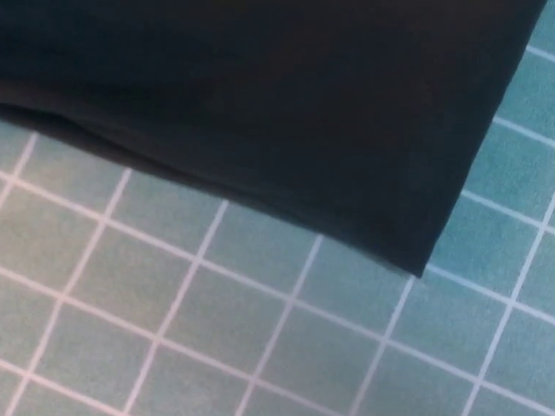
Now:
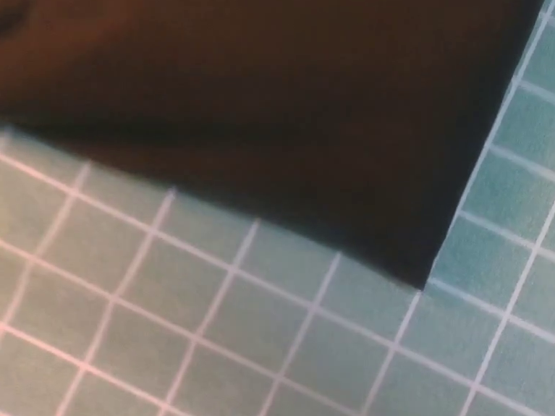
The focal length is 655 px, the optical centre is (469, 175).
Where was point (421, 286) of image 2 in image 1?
[418, 274]
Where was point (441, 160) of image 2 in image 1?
[434, 129]
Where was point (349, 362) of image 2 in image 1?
[334, 362]
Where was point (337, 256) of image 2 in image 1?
[318, 240]
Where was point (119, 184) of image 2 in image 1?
[65, 166]
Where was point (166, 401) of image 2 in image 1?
[124, 410]
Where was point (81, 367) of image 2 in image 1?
[24, 377]
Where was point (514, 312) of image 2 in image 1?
[520, 299]
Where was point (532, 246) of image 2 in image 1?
[539, 224]
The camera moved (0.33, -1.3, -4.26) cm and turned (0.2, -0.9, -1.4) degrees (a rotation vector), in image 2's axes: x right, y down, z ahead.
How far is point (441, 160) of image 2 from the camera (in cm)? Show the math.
Same point in image 1: (434, 129)
Lens distortion: small
Corrected for the turn = (434, 129) rotated by (-0.2, 0.9, 1.4) degrees = (445, 131)
Parallax in y = 131 - 160 = -29 px
Pixels from centre = 131 - 175 = -44 px
Depth = (focal length * move down - pixels from centre * move ahead) / parallax = (655 * (-1.3) - (-44) * (-4.26)) / (-29) = (-851.5 - 187.44) / (-29) = -1038.94 / (-29) = 35.8 cm
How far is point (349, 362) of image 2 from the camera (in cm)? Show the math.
Same point in image 1: (334, 362)
Lens distortion: small
Corrected for the turn = (334, 362) rotated by (-0.2, 0.9, 1.4) degrees = (340, 361)
Parallax in x = 340 - 349 = -9 px, too small to triangulate
Depth by eye ~ 34.8 cm
